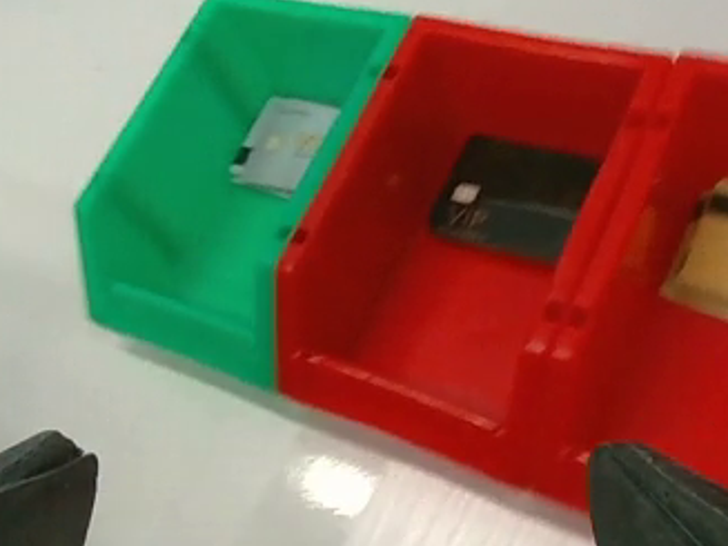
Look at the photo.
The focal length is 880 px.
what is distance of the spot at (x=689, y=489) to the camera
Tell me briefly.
The estimated depth of the spot at (x=689, y=489) from the camera is 4.4 inches.

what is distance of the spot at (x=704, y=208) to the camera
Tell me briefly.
The estimated depth of the spot at (x=704, y=208) from the camera is 15.1 inches.

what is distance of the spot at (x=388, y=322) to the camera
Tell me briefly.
The estimated depth of the spot at (x=388, y=322) from the camera is 16.6 inches.

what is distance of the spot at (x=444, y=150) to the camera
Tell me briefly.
The estimated depth of the spot at (x=444, y=150) from the camera is 17.5 inches.

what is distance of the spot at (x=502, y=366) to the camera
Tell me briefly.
The estimated depth of the spot at (x=502, y=366) from the camera is 15.4 inches.

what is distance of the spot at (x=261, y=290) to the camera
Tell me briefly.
The estimated depth of the spot at (x=261, y=290) from the camera is 14.9 inches.

